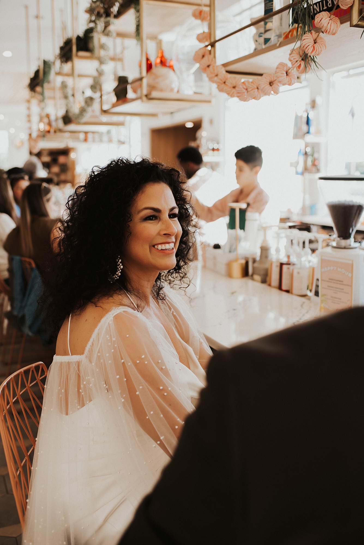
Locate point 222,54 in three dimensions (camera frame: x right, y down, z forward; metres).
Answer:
(0.19, -1.01, 2.10)

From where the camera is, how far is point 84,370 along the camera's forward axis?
1.25 metres

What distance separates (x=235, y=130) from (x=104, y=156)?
6.95 metres

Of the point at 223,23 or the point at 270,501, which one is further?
the point at 223,23

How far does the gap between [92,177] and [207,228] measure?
5591mm

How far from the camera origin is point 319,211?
224 inches

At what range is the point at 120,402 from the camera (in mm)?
1181

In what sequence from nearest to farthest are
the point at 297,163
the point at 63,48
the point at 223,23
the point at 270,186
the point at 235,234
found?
1. the point at 223,23
2. the point at 235,234
3. the point at 63,48
4. the point at 297,163
5. the point at 270,186

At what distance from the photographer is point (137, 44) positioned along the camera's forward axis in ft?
11.2

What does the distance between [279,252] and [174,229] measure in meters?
1.20

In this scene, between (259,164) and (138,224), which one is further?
(259,164)

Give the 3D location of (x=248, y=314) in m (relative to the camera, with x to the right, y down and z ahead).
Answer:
(0.31, 0.20, 2.10)

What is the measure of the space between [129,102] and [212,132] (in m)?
4.81

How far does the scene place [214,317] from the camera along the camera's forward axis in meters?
2.09

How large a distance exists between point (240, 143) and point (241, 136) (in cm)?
11

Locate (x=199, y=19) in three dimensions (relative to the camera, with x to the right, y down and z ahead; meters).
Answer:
(0.09, -1.27, 2.28)

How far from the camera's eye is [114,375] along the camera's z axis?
3.86ft

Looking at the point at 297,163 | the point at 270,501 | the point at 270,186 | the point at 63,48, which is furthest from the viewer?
the point at 270,186

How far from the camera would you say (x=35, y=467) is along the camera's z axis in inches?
51.3

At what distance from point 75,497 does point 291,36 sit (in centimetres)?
168

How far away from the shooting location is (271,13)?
5.72ft

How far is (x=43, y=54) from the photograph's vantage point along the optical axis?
7.41 metres

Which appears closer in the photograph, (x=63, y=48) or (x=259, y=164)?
(x=259, y=164)
